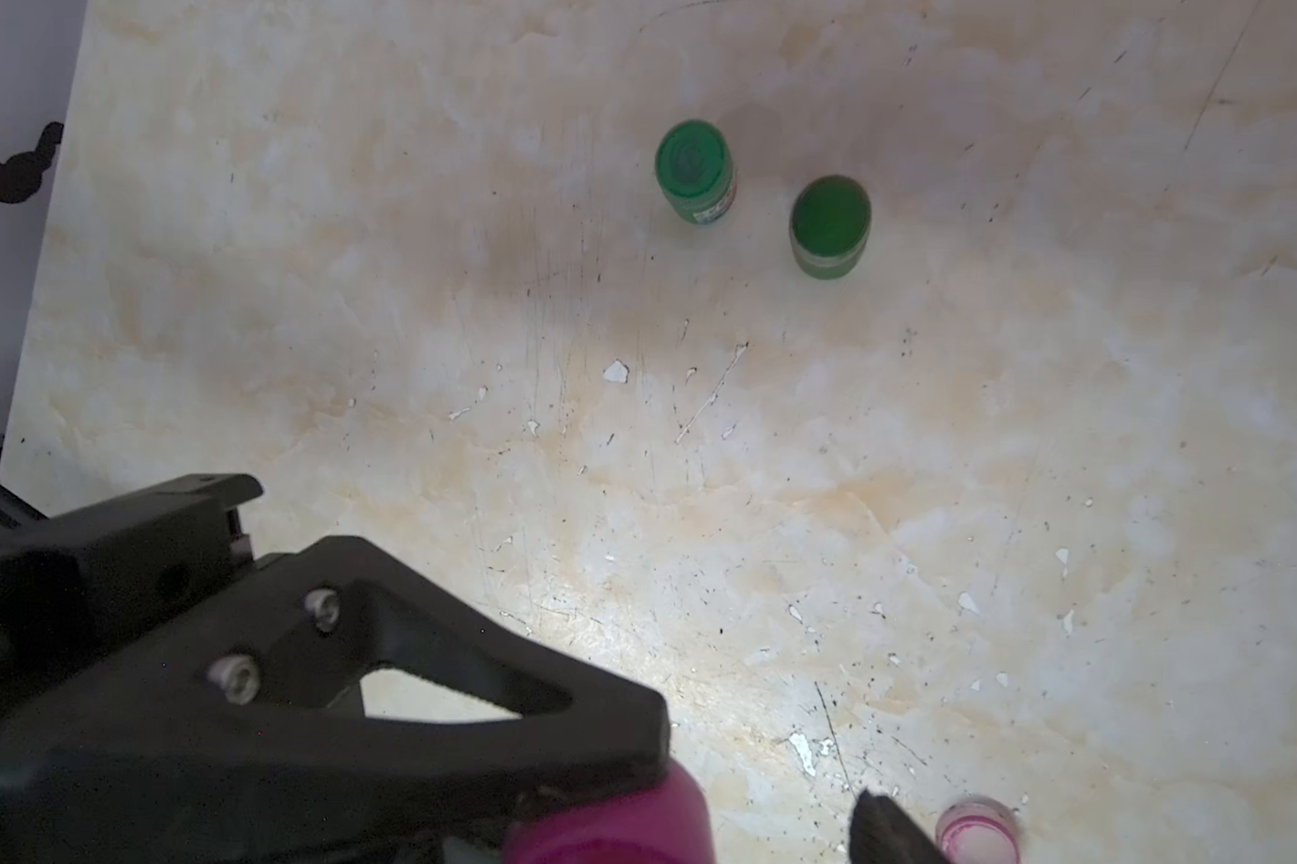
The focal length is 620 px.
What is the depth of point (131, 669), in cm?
8.5
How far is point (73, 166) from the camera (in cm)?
42.6
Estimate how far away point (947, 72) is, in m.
0.27
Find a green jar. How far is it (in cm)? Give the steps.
Pixel: (691, 166)
Opposite edges: (661, 187), (730, 157)
Apparent size = √((730 - 661)² + (187 - 157)²) = 75 px
Physical size ≈ 3.2 cm
Distance = focal length × physical size / apparent size = 620 × 3.2 / 75 = 26.5 cm
